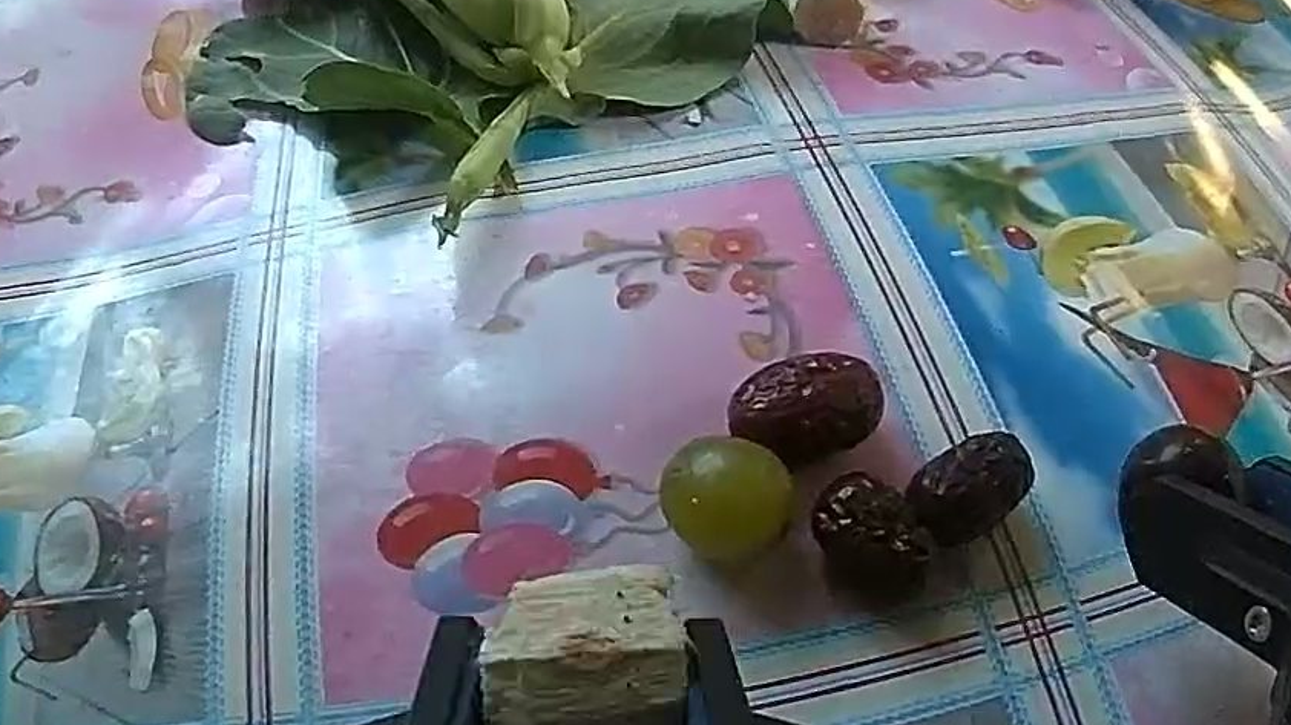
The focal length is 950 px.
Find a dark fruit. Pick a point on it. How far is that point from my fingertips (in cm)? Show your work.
Where the fingertips would meet: at (578, 646), depth ≈ 13.1 cm
Dark fruit: at (816, 405), depth ≈ 17.2 cm
Forward = object depth - fingertip depth = 17.2 - 13.1 = 4.1 cm
Right of the fingertips ≈ 4.4 cm
Down from the fingertips ≈ -3.4 cm
Distance = sqrt(forward^2 + right^2 + down^2) = sqrt(4.1^2 + 4.4^2 + (-3.4)^2) = 6.9 cm
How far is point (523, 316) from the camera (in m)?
0.209
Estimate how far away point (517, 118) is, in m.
0.240
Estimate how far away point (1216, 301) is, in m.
0.196
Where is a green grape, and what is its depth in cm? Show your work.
Pixel: (722, 488)
Edge pixels: (679, 449), (772, 541)
Apparent span = sqrt((772 - 679)^2 + (541 - 449)^2) = 131 px
Actual span ≈ 2.3 cm
Depth = focal length * actual span / apparent span = 950 * 2.3 / 131 = 16.7 cm
